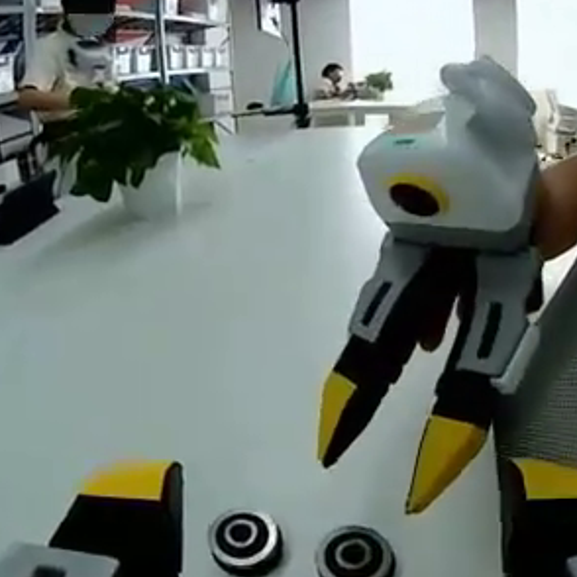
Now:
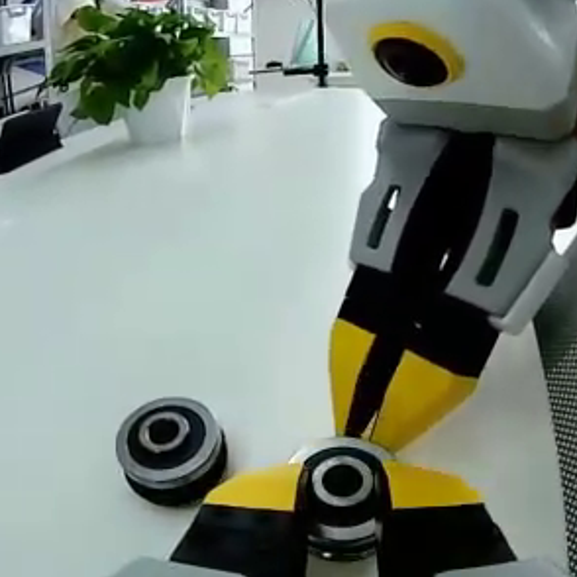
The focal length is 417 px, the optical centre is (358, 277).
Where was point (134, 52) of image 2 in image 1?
[127, 134]
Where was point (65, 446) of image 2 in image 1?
hidden
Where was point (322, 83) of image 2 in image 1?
[303, 123]
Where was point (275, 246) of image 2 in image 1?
[285, 354]
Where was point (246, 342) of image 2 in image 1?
[277, 451]
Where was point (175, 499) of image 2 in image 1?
[250, 573]
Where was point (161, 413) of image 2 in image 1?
[236, 520]
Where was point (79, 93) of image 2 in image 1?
[75, 169]
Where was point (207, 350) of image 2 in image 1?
[249, 459]
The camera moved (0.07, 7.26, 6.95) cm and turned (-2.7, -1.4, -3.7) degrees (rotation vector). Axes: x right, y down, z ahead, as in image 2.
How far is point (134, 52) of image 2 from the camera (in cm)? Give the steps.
Same point in image 1: (127, 134)
Lens distortion: too large to triangulate
Depth ≈ 58.7 cm
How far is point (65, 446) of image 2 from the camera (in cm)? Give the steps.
Same point in image 1: hidden, so can't triangulate
Depth ≈ 13.9 cm
